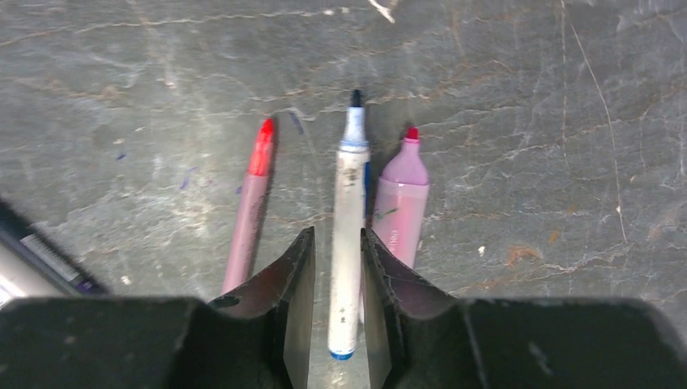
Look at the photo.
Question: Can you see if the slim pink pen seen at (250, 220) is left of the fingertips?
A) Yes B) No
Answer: A

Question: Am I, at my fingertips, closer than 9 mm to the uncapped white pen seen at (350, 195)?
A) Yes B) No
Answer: B

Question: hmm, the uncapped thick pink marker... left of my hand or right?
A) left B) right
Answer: B

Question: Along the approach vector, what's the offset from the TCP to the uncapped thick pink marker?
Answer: 17 mm

